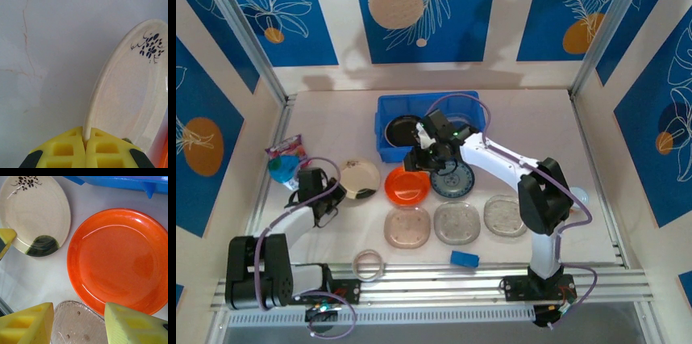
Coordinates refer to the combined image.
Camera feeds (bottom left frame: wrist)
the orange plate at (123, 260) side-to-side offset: right 6.0 cm
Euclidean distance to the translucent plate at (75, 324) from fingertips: 17.8 cm
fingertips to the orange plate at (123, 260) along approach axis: 9.6 cm
